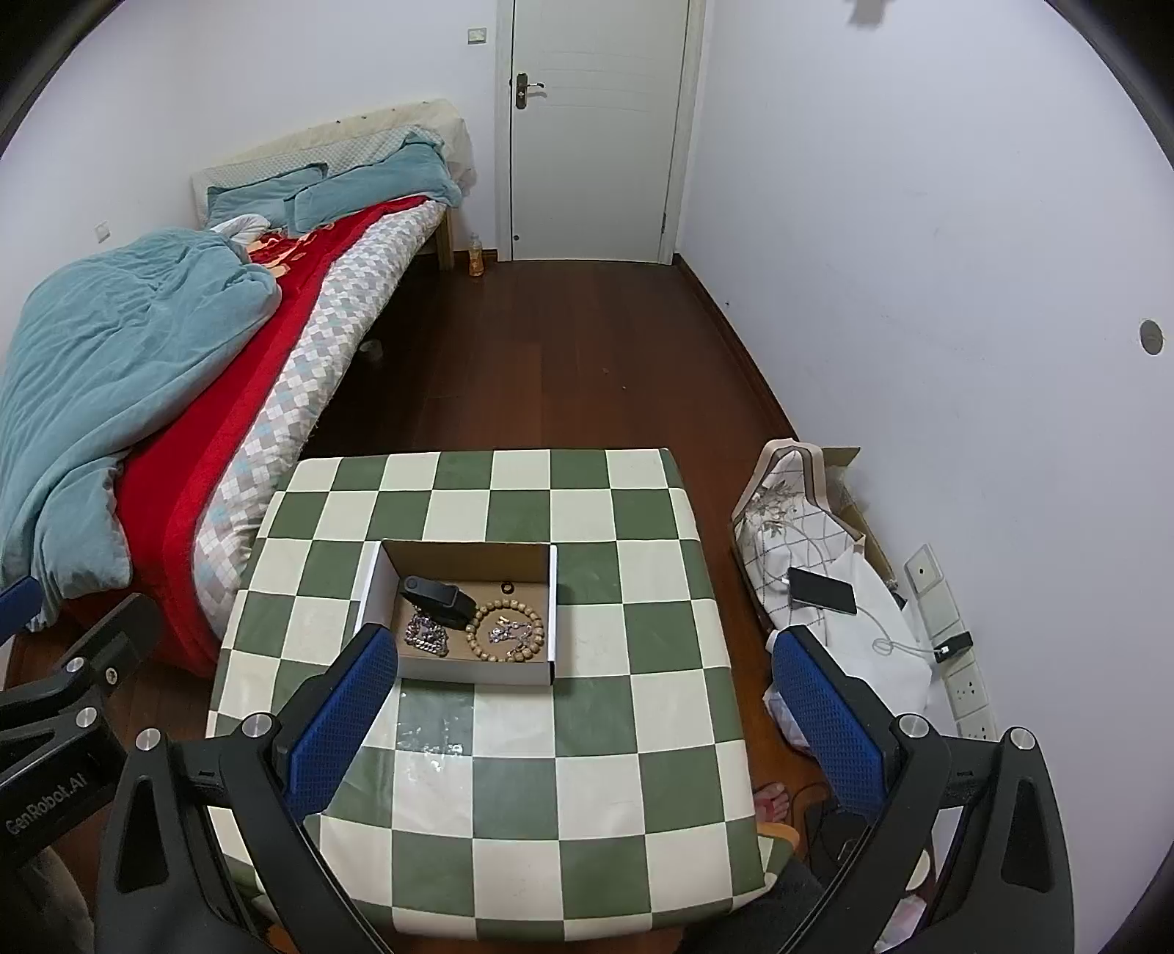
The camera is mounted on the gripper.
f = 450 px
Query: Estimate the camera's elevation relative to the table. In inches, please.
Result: 16.7
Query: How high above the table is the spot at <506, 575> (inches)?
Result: 0.6
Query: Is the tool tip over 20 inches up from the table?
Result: no
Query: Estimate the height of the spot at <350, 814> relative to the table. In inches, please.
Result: 0.0
